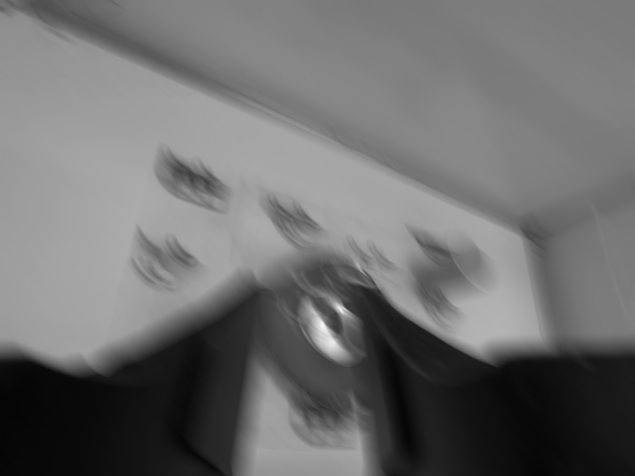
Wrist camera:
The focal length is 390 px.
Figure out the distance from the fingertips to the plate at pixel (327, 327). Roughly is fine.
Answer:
44 cm
